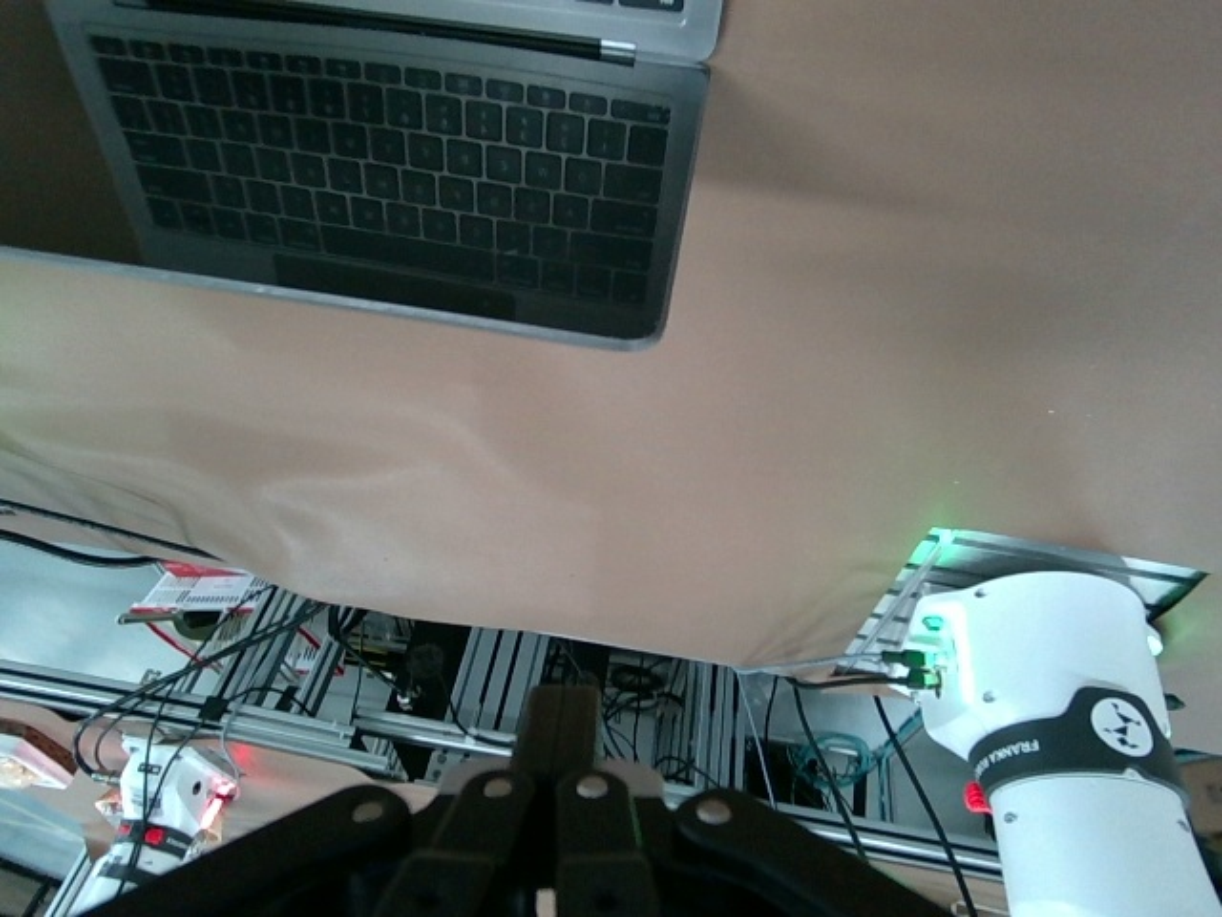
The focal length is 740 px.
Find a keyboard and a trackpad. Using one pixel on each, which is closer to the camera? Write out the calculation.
Keyboard: at (464, 176), depth ~ 36.3 cm
Trackpad: at (316, 276), depth ~ 40.5 cm
Compare the depths: 36.3 < 40.5
Answer: keyboard
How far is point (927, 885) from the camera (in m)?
1.18
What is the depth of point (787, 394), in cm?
45.5
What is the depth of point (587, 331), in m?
0.41
